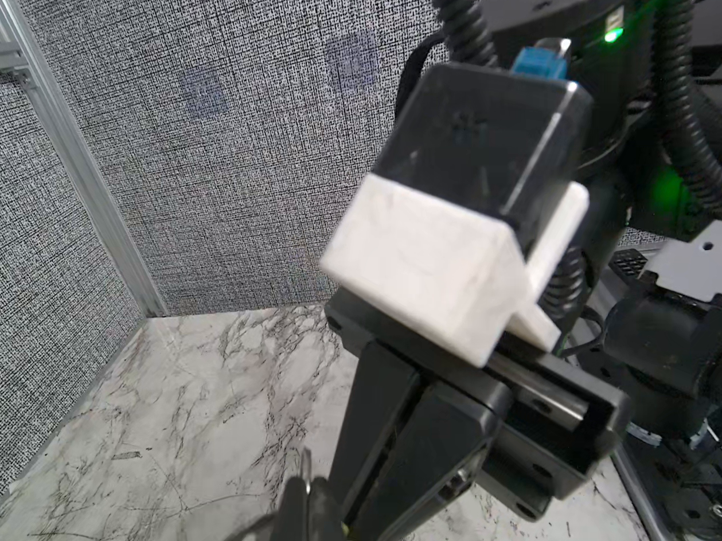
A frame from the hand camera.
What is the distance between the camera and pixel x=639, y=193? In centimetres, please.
19.3 centimetres
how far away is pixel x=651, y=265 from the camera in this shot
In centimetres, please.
35.6 centimetres
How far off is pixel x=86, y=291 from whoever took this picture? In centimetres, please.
63.8 centimetres
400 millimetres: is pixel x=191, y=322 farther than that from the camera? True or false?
true
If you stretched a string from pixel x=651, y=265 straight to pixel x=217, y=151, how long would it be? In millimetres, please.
578 millimetres
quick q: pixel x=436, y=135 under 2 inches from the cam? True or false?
false
